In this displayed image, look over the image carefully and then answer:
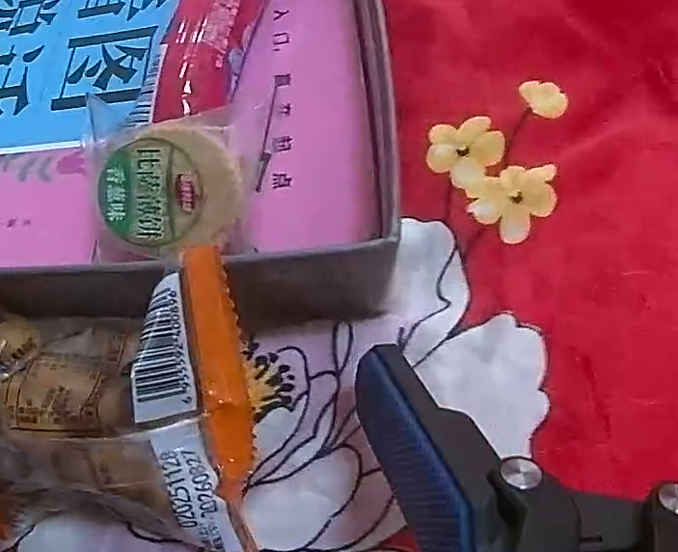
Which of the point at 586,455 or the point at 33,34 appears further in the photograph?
the point at 33,34

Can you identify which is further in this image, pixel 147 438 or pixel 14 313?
pixel 14 313

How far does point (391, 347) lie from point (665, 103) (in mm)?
141

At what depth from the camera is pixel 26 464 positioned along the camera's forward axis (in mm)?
108

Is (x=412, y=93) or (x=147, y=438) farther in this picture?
(x=412, y=93)

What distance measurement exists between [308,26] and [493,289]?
10.8 cm

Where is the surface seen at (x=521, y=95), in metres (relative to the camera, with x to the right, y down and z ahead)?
(0.060, -0.054, 0.177)

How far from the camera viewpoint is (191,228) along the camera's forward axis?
137 mm

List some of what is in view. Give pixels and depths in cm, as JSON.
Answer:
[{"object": "orange strip", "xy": [124, 429], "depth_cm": 10.8}]

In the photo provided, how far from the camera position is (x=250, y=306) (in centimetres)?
14.6

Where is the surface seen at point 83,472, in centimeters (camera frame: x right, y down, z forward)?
(-4.8, 4.1, 10.6)

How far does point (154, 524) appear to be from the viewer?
11.8 centimetres

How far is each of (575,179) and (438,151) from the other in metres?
0.042

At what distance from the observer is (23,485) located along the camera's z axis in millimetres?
113

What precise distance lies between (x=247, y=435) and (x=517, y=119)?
4.75 inches

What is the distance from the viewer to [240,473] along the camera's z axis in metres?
0.123

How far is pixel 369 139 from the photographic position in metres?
0.167

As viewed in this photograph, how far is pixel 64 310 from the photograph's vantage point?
14.8 centimetres
